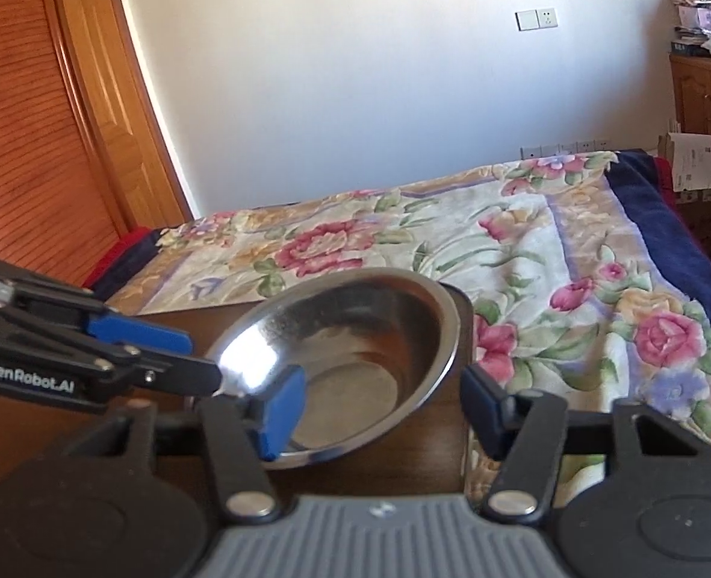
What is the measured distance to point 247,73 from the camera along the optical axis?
191.5 centimetres

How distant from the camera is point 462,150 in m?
1.863

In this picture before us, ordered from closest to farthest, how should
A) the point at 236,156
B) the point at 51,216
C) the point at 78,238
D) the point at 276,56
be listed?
the point at 51,216, the point at 78,238, the point at 276,56, the point at 236,156

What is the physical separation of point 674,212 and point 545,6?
1.156 meters

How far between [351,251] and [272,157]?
130.8 cm

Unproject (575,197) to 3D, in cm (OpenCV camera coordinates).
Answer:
(50.5, -20.7, 92.2)

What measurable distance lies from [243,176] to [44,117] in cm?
126.7

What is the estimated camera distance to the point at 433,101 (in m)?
1.785

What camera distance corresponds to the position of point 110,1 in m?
1.700

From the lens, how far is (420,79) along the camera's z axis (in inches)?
68.71

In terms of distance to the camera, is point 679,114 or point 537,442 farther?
point 679,114

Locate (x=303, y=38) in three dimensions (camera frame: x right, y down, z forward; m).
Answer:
(-0.248, -1.114, 1.764)

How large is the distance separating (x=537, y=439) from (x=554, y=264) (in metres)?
0.748

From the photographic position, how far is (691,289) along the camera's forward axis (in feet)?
1.867

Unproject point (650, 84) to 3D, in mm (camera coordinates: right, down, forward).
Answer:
(1252, -866, 1449)

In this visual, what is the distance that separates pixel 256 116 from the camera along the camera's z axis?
6.624ft

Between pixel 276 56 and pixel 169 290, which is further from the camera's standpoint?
pixel 276 56

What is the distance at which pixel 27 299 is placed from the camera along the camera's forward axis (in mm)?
172

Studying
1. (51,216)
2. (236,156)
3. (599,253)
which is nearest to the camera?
(599,253)

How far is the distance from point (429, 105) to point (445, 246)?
1144 millimetres

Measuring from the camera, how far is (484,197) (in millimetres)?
1060

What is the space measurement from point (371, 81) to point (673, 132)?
136.5cm

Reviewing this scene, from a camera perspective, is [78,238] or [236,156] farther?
[236,156]
